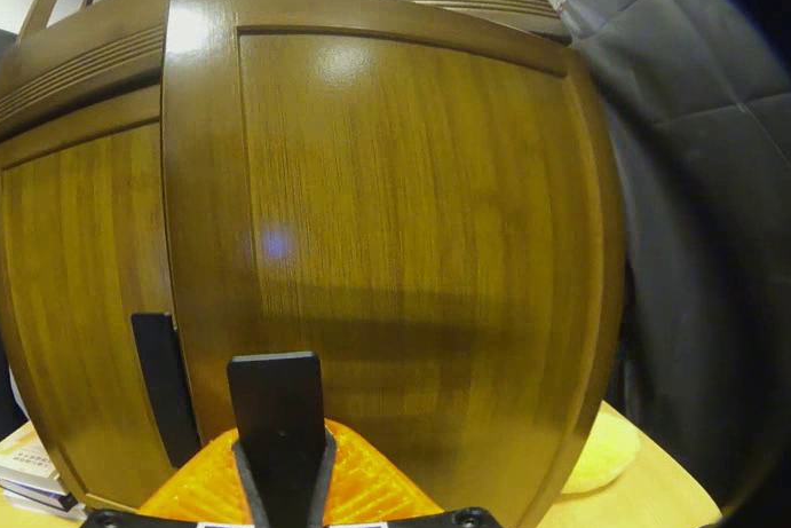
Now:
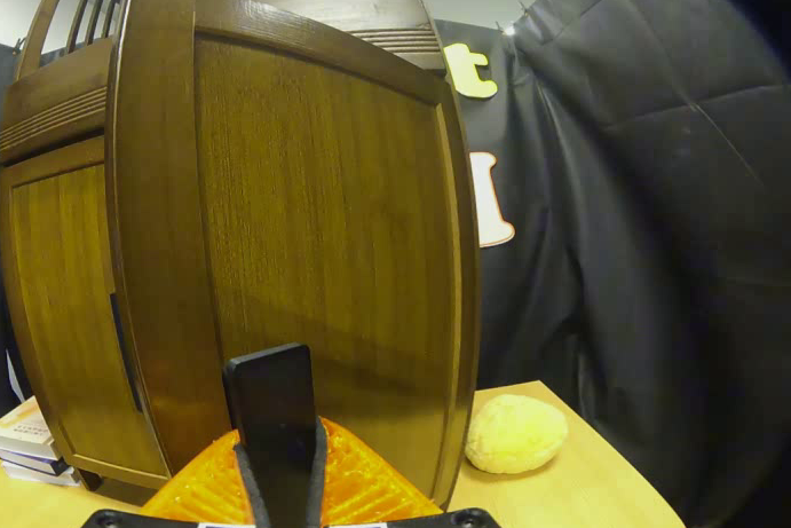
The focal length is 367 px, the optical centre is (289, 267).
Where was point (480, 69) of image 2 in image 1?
hidden
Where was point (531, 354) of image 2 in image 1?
hidden
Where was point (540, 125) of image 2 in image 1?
hidden
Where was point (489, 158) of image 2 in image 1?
hidden
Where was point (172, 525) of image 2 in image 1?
on the gripper
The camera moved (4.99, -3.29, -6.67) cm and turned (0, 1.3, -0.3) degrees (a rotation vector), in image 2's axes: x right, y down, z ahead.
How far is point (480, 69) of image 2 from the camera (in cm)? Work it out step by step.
Match in image 1: hidden, so can't triangulate
Estimated depth ≈ 97.4 cm
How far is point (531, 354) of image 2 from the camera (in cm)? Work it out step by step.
Match in image 1: hidden, so can't triangulate
Estimated depth ≈ 95.5 cm
